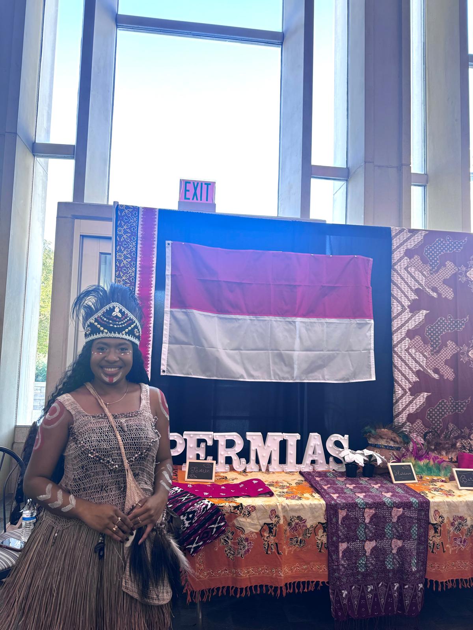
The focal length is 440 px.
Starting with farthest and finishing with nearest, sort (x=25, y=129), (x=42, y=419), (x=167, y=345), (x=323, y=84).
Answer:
(x=323, y=84), (x=25, y=129), (x=167, y=345), (x=42, y=419)

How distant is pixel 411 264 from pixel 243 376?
5.34ft

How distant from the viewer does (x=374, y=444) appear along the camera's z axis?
3035 millimetres

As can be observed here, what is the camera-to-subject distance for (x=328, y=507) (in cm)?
238

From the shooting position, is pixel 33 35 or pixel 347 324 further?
pixel 33 35

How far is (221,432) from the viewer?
3.10 m

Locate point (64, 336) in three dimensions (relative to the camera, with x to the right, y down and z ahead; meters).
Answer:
(-1.53, 0.19, 3.88)

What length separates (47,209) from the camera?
4.39 m

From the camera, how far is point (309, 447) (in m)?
3.07

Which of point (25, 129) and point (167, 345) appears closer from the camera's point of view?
point (167, 345)

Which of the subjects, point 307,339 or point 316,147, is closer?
point 307,339

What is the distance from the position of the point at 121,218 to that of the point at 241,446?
1.79 meters

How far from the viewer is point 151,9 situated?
4.57 metres

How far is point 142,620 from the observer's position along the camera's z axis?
4.48ft

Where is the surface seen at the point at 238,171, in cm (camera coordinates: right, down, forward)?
(2, -151, 455)

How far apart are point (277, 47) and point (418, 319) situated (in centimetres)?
347

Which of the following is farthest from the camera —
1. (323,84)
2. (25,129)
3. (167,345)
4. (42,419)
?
(323,84)

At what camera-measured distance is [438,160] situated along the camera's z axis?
475 centimetres

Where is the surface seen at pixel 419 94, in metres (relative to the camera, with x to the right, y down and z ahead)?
(2.15, -2.59, 5.11)

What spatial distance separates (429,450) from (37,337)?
145 inches

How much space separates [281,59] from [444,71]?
1.78 meters

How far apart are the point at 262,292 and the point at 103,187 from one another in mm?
2129

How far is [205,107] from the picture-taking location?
4625 millimetres
